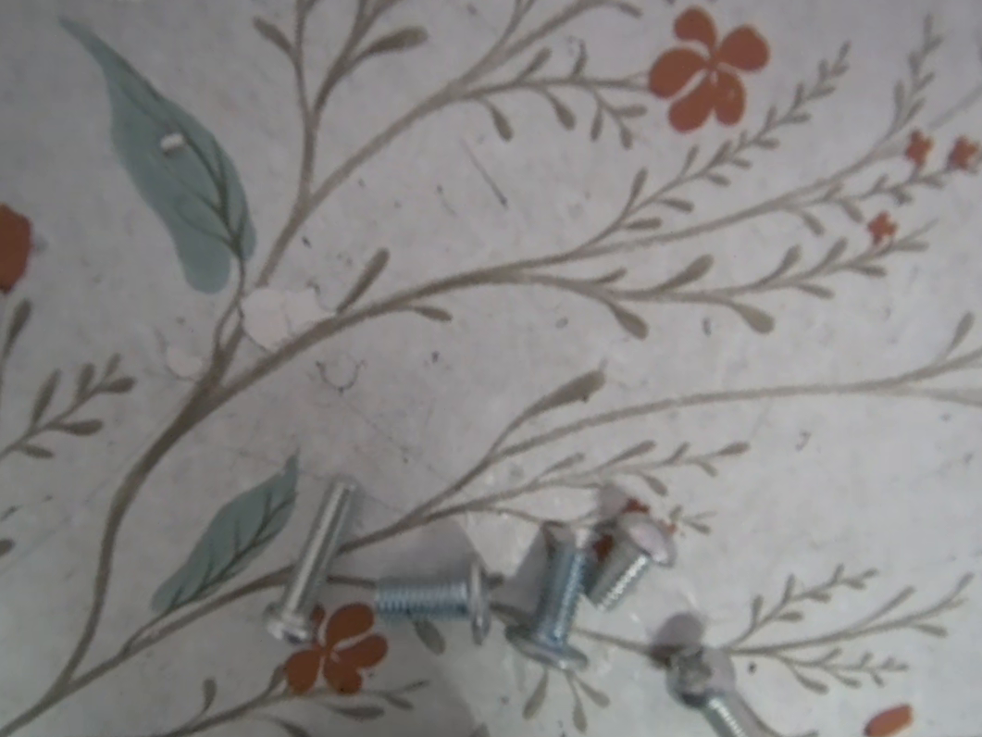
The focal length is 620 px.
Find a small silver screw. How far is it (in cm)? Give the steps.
Pixel: (292, 611)
Edges: (285, 641), (332, 479)
Size in pixels = sqrt((332 - 285)**2 + (641 - 479)**2) = 169 px
Actual size ~ 2.3 cm
Distance from the camera = focal length * actual size / size in pixels = 620 * 2.3 / 169 = 8.4 cm
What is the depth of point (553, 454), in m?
0.087
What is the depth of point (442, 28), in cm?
7.4
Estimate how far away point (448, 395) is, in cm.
8.4
